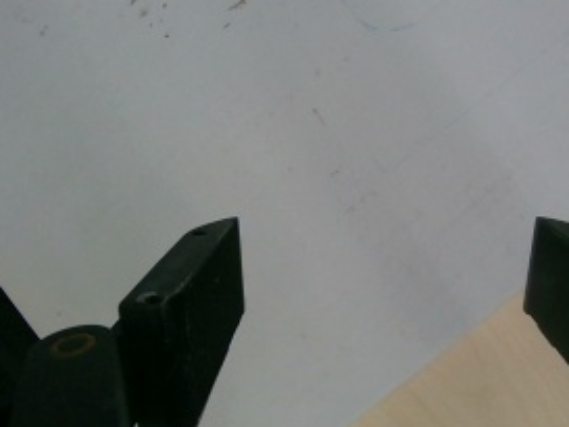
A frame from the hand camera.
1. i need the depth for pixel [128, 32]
Somewhere near 32.5 centimeters.
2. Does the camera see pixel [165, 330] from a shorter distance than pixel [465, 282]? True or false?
true
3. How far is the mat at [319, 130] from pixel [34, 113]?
My estimate is 19.2 centimeters.
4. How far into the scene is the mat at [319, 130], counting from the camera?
31.1 centimeters.
